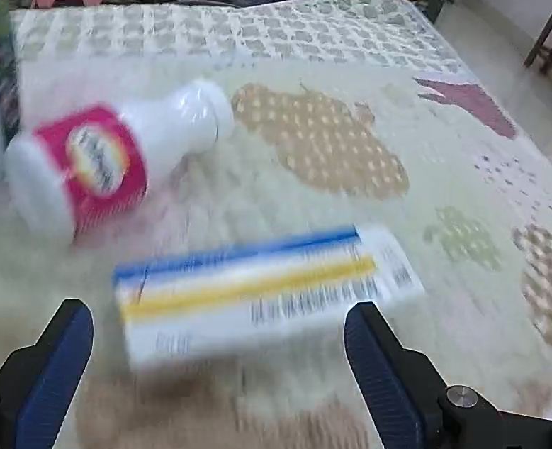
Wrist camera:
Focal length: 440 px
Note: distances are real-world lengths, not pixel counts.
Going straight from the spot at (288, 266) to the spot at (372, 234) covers 2 inches.
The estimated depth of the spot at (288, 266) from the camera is 7 inches.
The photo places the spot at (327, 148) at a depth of 10 inches.
